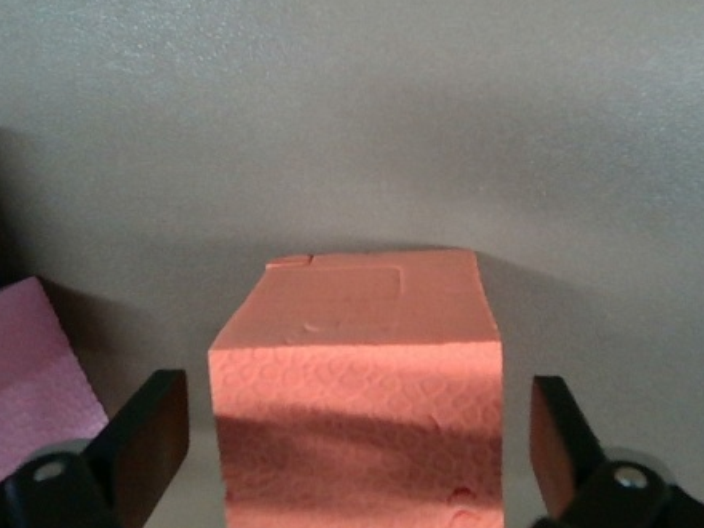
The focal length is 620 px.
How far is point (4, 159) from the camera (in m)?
0.182
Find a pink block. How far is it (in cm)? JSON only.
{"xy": [356, 364], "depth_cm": 12.5}
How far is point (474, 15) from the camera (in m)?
0.172
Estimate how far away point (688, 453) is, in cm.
19.3
